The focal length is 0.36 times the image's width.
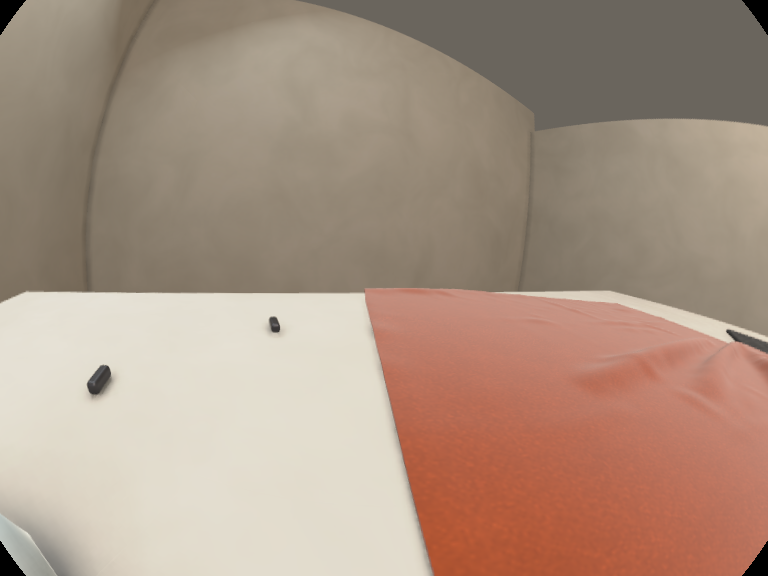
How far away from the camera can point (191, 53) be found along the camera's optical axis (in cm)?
79.9

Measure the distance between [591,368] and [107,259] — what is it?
1643mm

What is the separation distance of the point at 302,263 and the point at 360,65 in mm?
1209

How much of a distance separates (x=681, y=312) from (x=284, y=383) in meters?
0.971

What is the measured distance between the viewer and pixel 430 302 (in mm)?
297

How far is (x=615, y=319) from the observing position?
0.295m

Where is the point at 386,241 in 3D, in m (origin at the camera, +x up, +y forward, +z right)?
(0.266, 1.572, 0.014)

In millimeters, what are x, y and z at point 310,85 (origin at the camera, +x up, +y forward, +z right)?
(1072, 1158, -389)

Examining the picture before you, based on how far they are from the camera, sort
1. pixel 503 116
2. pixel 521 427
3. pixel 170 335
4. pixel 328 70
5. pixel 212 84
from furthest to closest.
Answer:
pixel 503 116 → pixel 328 70 → pixel 212 84 → pixel 170 335 → pixel 521 427

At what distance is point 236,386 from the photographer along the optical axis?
0.098 meters

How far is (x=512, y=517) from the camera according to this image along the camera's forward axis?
4.8 cm

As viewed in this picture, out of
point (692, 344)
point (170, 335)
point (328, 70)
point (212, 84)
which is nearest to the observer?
point (170, 335)

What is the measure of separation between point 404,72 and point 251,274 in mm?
1516

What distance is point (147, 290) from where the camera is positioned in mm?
997

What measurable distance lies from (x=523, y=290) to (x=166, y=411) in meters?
2.540

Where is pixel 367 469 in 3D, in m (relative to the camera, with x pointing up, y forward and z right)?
(-0.052, 0.067, -0.005)

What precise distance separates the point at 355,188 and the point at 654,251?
6.546 feet

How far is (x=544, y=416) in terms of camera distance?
0.094 meters

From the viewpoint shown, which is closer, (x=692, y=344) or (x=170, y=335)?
(x=170, y=335)

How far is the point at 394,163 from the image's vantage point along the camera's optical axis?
149.1 cm

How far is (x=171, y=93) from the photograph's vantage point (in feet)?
2.714

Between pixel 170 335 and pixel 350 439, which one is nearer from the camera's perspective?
pixel 350 439

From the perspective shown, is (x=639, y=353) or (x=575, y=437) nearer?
(x=575, y=437)
